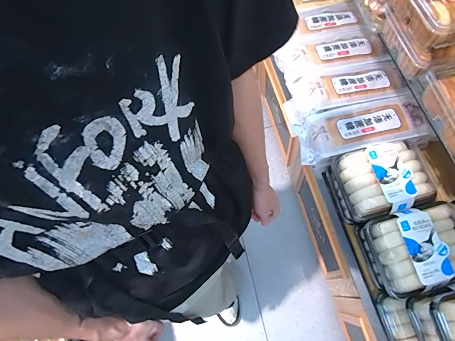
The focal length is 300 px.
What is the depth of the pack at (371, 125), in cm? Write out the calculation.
Edge pixels: (299, 144), (422, 111)
Actual size ≈ 31.0 cm
Size in pixels = √((422 − 299)² + (144 − 111)²) = 127 px
Distance = focal length × actual size / size in pixels = 300 × 31.0 / 127 = 73.2 cm
